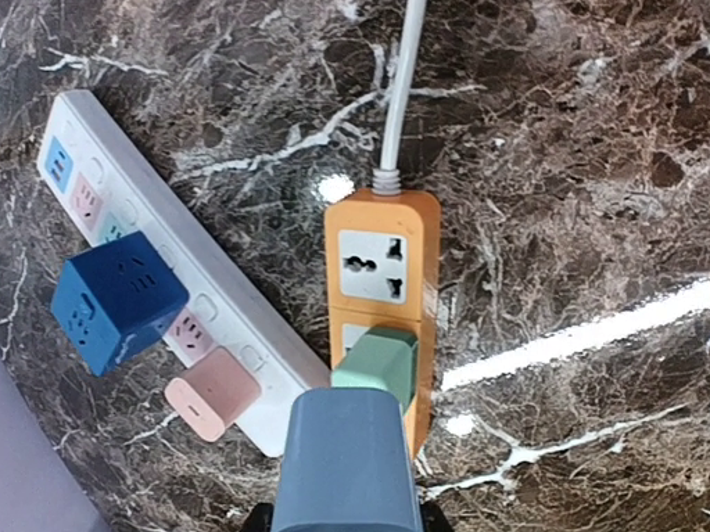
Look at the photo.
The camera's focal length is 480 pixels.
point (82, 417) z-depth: 49.8 centimetres.
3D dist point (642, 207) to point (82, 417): 59.9 centimetres.
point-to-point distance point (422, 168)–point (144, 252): 17.6 centimetres.
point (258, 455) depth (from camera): 36.1 centimetres.
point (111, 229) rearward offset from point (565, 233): 9.1 centimetres.
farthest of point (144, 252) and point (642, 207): Point (144, 252).
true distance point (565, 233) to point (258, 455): 28.8 centimetres.
